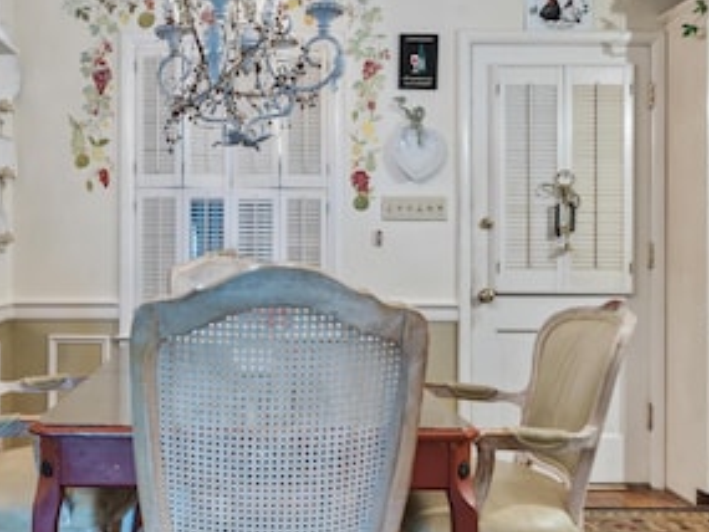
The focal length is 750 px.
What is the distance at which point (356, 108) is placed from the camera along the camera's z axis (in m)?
3.60

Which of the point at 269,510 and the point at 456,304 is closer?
the point at 269,510

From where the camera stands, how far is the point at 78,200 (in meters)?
3.46

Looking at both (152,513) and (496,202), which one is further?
(496,202)

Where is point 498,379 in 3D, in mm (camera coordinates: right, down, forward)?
(668, 540, 3800)

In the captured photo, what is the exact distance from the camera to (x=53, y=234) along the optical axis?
345 cm

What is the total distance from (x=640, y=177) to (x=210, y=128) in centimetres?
205

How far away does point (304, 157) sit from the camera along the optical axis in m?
3.58

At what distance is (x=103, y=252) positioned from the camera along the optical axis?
3482 millimetres

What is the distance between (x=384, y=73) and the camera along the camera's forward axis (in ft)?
11.9

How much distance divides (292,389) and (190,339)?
19 centimetres

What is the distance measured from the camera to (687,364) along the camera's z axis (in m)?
3.66

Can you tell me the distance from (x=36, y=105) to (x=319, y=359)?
2.73 metres

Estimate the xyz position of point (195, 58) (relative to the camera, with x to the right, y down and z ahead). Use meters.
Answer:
(-0.51, -0.66, 2.32)

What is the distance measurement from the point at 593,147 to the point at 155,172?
6.85 ft

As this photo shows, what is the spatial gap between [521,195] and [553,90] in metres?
0.52

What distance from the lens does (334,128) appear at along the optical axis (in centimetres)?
359

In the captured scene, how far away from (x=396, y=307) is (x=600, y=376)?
902 mm

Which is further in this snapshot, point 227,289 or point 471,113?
point 471,113

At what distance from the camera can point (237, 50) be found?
79.5 inches

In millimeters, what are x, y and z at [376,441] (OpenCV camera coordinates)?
(32, 308, 1362)
